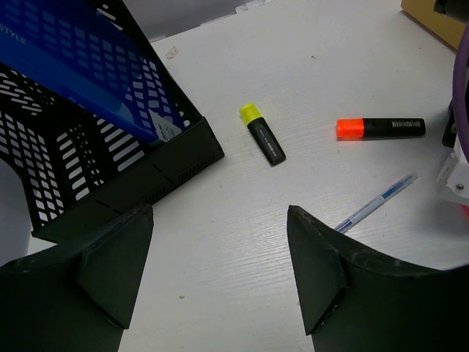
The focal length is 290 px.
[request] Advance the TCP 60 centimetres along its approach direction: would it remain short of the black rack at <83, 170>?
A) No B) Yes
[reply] A)
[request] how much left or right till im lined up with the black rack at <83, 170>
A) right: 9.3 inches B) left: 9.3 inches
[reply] B)
